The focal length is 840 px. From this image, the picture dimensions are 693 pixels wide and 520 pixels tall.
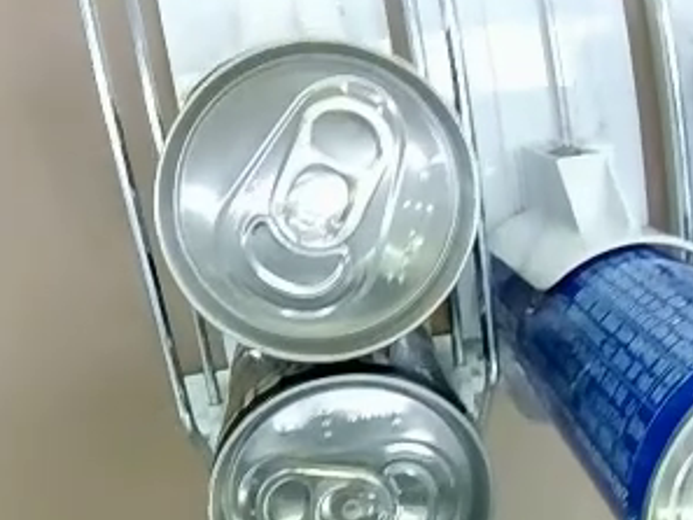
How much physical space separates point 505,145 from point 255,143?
0.14 metres

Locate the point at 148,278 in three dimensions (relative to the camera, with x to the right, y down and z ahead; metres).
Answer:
(-0.058, 0.005, 0.241)

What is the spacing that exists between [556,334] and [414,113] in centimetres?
7.8

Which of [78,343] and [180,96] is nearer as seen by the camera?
[180,96]

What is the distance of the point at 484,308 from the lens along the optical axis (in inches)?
9.65

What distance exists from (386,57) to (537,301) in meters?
0.10

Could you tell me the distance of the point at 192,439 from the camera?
263mm

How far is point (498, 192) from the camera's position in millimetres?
255

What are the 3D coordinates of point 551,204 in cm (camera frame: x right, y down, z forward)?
(5.6, -1.6, 22.8)

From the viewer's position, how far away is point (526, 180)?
0.816 ft

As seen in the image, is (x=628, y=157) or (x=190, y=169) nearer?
(x=190, y=169)

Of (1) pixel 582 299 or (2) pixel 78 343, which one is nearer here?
(1) pixel 582 299

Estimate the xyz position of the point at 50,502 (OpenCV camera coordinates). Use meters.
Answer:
(-0.105, 0.085, 0.278)

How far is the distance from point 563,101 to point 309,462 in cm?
15.6

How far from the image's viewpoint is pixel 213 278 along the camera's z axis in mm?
135

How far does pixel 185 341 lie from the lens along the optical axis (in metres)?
0.27

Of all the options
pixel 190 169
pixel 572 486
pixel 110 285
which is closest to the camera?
pixel 190 169

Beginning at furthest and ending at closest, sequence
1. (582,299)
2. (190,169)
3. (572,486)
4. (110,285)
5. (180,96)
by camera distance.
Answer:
1. (572,486)
2. (110,285)
3. (180,96)
4. (582,299)
5. (190,169)

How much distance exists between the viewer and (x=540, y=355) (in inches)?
7.70

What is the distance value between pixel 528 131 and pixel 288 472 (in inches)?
5.90

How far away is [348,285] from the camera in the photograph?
0.14m

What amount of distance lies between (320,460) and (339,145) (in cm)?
5.4

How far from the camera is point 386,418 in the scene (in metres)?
0.14
